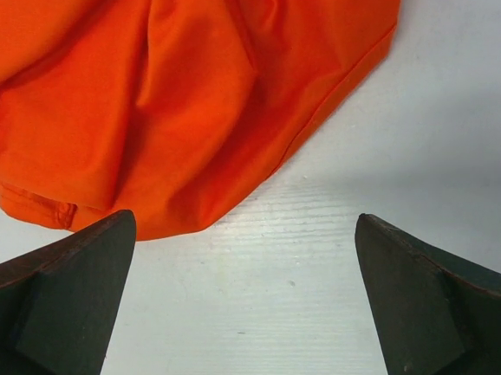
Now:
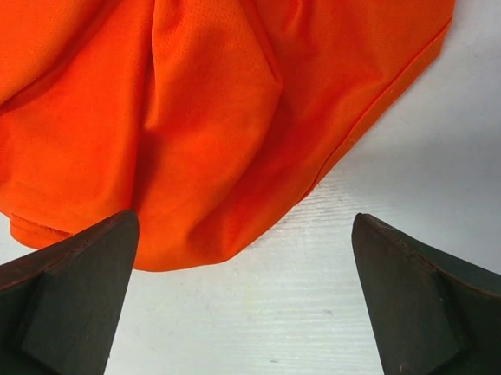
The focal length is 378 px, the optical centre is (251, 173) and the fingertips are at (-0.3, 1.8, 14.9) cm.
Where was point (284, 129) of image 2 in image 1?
[258, 111]
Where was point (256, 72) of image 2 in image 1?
[235, 58]
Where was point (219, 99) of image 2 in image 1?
[202, 80]
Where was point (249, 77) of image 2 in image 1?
[229, 62]
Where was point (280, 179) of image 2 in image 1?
[251, 157]
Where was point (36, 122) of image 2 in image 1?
[36, 99]
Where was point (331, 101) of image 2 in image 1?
[298, 88]
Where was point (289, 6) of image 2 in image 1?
[265, 6]
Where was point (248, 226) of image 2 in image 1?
[222, 199]
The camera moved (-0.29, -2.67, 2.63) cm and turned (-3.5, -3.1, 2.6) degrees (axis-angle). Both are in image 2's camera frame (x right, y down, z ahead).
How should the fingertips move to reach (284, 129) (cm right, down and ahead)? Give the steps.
Match in image 1: (258, 111)
Lens distortion: small
Without the rotation = (258, 111) rotated by (3.5, 3.1, -2.6) degrees = (275, 86)
Parallax in y = 86 − 129 = -43 px
Pixels from centre = 86 − 173 = -87 px
Depth = (focal length × move down − pixels from centre × move ahead) ÷ parallax = (378 × (-2.67) − (-87) × 2.63) ÷ (-43) = (-1009.26 − (-228.81)) ÷ (-43) = -780.45 ÷ (-43) = 18.2 cm
Right of the camera = (x − centre x) × depth ÷ focal length = (284 − 251) × 18.2 ÷ 378 = 1.6 cm
Down from the camera = (y − centre y) × depth ÷ focal length = (129 − 173) × 18.2 ÷ 378 = -2.1 cm
From the fingertips = (right, down, depth) − fingertips = (1.6, -2.1, 18.2) − (-0.3, 1.8, 14.9) = (1.9, -3.9, 3.3) cm
Would the fingertips close on that exact spot? no
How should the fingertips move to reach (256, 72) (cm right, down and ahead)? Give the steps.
Match in image 1: (235, 58)
Lens distortion: small
Without the rotation = (235, 58) rotated by (3.5, 3.1, -2.6) degrees = (250, 33)
Parallax in y = 33 − 72 = -39 px
Pixels from centre = 33 − 173 = -140 px
Depth = (focal length × move down − pixels from centre × move ahead) ÷ parallax = (378 × (-2.67) − (-140) × 2.63) ÷ (-39) = (-1009.26 − (-368.2)) ÷ (-39) = -641.06 ÷ (-39) = 16.4 cm
Right of the camera = (x − centre x) × depth ÷ focal length = (256 − 251) × 16.4 ÷ 378 = 0.2 cm
Down from the camera = (y − centre y) × depth ÷ focal length = (72 − 173) × 16.4 ÷ 378 = -4.4 cm
From the fingertips = (right, down, depth) − fingertips = (0.2, -4.4, 16.4) − (-0.3, 1.8, 14.9) = (0.5, -6.2, 1.5) cm
Would the fingertips close on that exact spot? no
